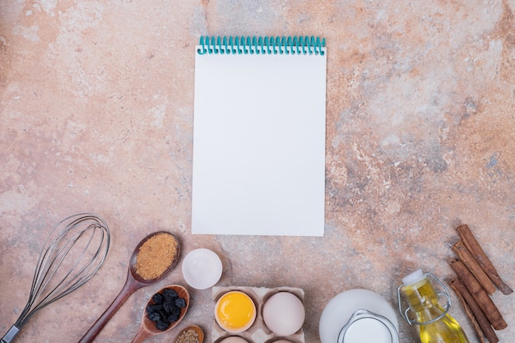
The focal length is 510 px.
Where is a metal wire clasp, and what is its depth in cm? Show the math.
Position in the image: (438, 294)
Endpoints: (401, 314), (448, 294)
Apparent size = sqrt((448 - 401)**2 + (314 - 294)**2) = 51 px
Real size ~ 5.2 cm
Distance = focal length * real size / apparent size = 510 * 5.2 / 51 = 52.0 cm
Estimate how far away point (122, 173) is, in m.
0.565
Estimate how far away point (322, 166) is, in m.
0.557
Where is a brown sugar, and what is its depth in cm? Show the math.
Position in the image: (155, 256)
Endpoints: (140, 275), (171, 235)
Apparent size = sqrt((171 - 140)**2 + (275 - 235)**2) = 51 px
Real size ~ 5.5 cm
Distance = focal length * real size / apparent size = 510 * 5.5 / 51 = 55.0 cm
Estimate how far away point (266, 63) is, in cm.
56.2
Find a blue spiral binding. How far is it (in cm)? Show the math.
Position in the image: (262, 45)
Endpoints: (200, 45), (325, 45)
Apparent size = 325 - 200 = 125 px
Real size ~ 13.6 cm
Distance = focal length * real size / apparent size = 510 * 13.6 / 125 = 55.5 cm
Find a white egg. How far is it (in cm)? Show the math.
Position in the image: (284, 313)
Endpoints: (276, 293), (292, 334)
Apparent size = sqrt((292 - 276)**2 + (334 - 293)**2) = 44 px
Real size ~ 4.4 cm
Distance = focal length * real size / apparent size = 510 * 4.4 / 44 = 51.0 cm
